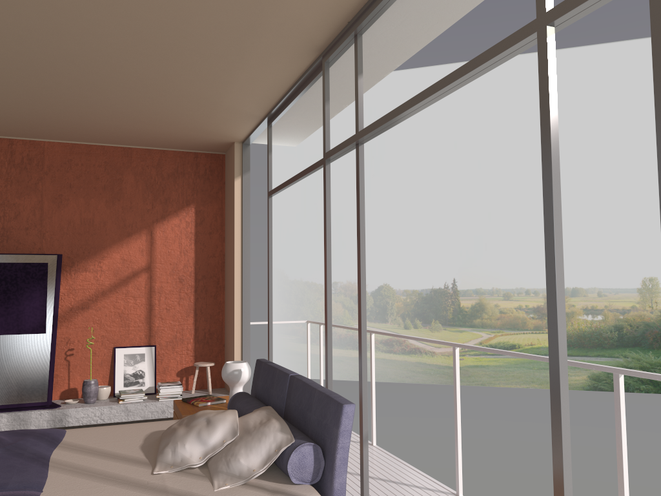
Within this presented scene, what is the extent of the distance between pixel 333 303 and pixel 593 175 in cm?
1113

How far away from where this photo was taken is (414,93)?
76.5 ft

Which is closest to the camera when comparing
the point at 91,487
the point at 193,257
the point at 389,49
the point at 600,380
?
the point at 91,487

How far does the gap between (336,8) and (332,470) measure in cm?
261

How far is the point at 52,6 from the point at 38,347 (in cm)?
371

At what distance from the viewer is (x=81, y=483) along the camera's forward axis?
2672 mm

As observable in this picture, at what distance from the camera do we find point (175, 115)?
220 inches

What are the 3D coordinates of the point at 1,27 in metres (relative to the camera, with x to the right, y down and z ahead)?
(-2.11, -1.42, 3.68)

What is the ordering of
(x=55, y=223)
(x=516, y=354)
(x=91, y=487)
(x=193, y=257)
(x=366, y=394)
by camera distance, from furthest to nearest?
(x=193, y=257), (x=55, y=223), (x=366, y=394), (x=516, y=354), (x=91, y=487)

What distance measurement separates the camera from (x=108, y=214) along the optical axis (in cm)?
661

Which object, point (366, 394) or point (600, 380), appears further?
point (600, 380)

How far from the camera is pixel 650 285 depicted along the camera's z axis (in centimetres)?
2017

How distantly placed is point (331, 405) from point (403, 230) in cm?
2064

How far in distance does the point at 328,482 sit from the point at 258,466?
0.34 metres

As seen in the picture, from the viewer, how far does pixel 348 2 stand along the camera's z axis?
3.40 metres

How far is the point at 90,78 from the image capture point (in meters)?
4.58

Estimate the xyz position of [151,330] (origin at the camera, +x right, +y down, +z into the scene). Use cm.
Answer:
(-209, 96, 668)

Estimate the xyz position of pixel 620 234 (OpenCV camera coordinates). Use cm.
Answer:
(1041, -48, 2058)

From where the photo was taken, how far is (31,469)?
2829mm

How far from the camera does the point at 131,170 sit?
22.1 ft

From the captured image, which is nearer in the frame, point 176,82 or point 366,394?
point 366,394

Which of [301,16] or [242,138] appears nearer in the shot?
[301,16]

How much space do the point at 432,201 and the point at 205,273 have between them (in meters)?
16.9
